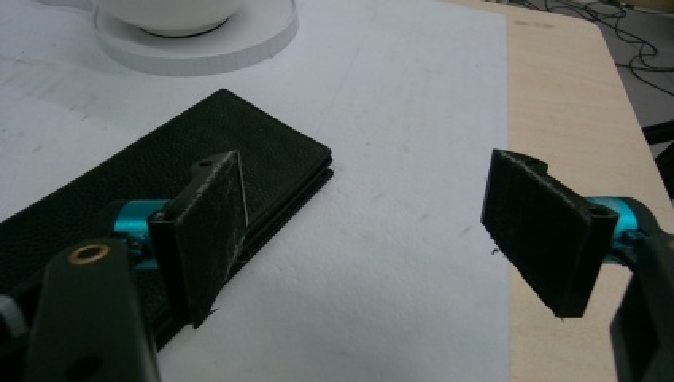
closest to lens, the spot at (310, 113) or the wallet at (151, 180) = the wallet at (151, 180)
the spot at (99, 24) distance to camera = 27.2 cm
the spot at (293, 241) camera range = 17.4 cm
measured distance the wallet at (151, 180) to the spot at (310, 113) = 11.0 cm
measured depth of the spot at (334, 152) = 21.5 cm
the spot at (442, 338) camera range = 14.8 cm
